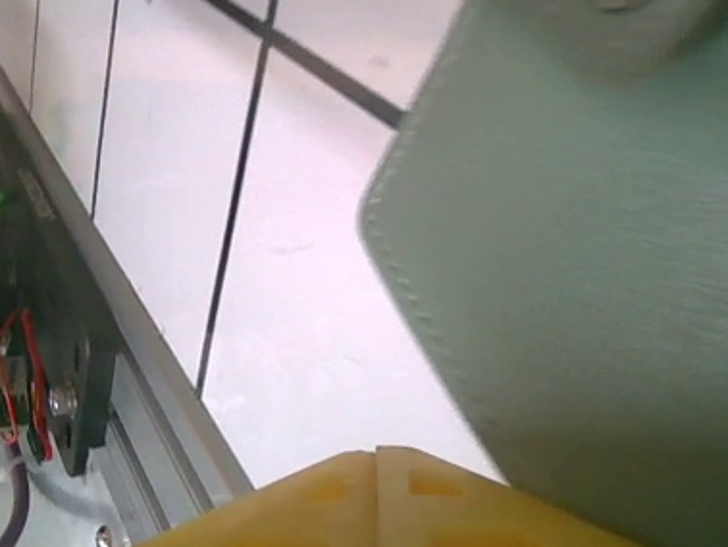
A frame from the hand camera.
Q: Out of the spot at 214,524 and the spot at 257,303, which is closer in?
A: spot at 214,524
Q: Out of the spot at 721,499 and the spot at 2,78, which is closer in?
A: spot at 721,499
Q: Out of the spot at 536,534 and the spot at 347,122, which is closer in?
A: spot at 536,534
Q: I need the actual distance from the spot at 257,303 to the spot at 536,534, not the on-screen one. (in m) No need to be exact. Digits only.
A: 0.11
